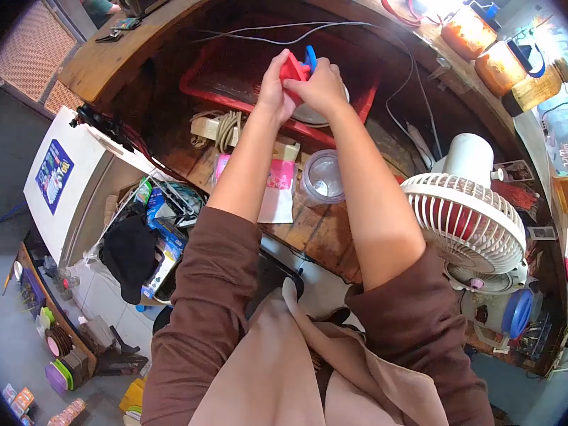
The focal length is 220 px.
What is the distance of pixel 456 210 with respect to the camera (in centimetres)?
21.1

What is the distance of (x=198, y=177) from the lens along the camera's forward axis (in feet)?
1.47

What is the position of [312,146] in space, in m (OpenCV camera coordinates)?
(0.063, -0.147, 0.467)

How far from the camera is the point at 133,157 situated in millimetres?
687

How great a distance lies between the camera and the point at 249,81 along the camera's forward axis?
0.37m

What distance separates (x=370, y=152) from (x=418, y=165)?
14.85 inches

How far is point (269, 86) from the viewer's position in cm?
27.5

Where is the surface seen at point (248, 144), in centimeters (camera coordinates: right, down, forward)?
(-4.9, -9.4, 28.6)

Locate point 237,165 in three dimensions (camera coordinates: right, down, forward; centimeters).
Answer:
(-6.2, -6.4, 28.5)

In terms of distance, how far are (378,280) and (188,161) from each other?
44.1 cm

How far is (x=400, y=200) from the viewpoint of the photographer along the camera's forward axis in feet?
0.66

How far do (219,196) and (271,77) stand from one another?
18.6 cm

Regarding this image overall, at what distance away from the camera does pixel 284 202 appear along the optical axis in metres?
0.43

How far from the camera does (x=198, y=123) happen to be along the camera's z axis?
38.9cm

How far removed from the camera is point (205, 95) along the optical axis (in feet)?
1.19

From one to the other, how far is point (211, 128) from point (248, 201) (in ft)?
0.68

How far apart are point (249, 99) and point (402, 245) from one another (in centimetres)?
35.4
